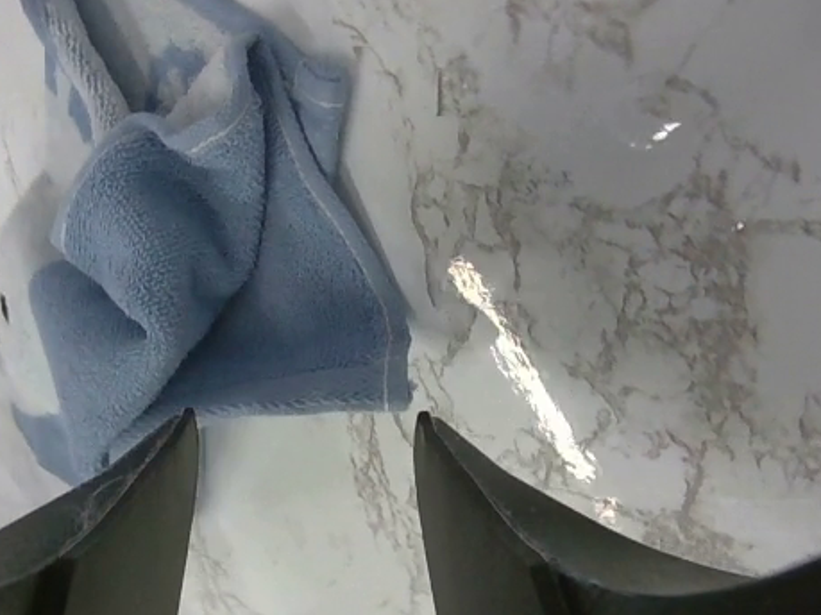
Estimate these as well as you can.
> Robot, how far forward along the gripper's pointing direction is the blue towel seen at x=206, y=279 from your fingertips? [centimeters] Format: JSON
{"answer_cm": 5.2}
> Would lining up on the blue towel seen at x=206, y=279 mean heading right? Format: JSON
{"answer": false}
